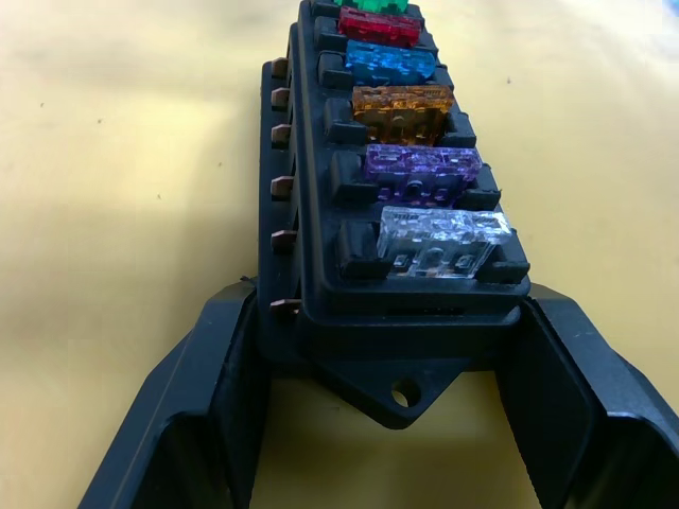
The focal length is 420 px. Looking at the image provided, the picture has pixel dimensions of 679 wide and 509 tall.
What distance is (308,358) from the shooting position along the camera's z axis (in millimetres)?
75

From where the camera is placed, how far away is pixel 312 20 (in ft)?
0.379

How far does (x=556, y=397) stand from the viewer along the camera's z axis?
65mm

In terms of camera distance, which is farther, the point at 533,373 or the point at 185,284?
the point at 185,284

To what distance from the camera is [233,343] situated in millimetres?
66

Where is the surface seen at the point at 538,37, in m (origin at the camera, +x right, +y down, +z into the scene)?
(0.094, -0.101, 0.195)

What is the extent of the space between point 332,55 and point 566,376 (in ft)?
0.280

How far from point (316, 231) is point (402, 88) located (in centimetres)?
4.2

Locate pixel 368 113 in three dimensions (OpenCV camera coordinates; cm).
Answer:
(0.6, -2.9, 8.9)

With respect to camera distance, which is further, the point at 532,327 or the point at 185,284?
the point at 185,284

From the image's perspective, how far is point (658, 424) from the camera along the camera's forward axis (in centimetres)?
5.5

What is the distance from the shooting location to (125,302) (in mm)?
95

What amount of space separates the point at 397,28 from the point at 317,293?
77mm

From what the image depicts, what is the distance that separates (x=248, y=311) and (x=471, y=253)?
40 millimetres

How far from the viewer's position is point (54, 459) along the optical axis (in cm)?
7.5

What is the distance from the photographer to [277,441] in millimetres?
83

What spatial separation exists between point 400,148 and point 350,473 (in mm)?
63

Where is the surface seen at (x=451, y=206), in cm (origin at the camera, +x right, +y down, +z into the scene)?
(2.3, -0.9, 8.5)

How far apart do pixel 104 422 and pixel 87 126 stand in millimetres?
90

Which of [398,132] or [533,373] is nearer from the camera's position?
[533,373]

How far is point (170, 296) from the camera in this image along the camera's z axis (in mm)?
97
